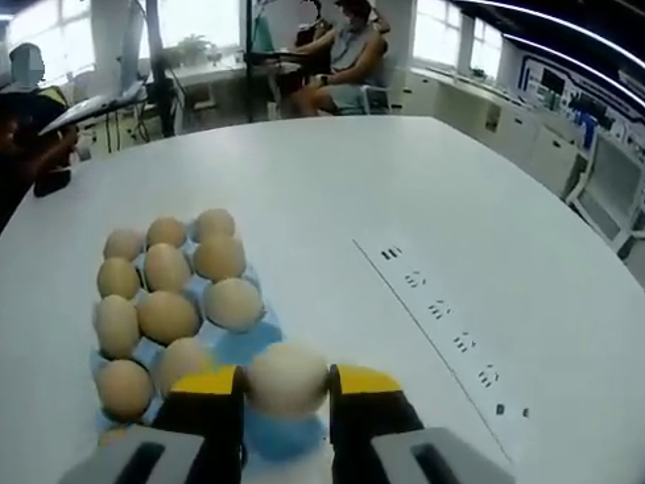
Farther one, the round white table seen at (455, 227) or the pale egg seen at (288, 375)? -> round white table
which of the point at (397, 82) and the point at (151, 274) does the camera see from farther away -> point at (397, 82)
For my depth test, please say which of the point at (181, 46) and the egg tray seen at (286, 438) is the farther object. -> point at (181, 46)
What's the distance to the point at (327, 46) from the camera position (millimeters)? Leave out the unit. -> 1730
Identify whichever of the point at (433, 131) and the point at (169, 347) lies farther from the camera. -> point at (433, 131)
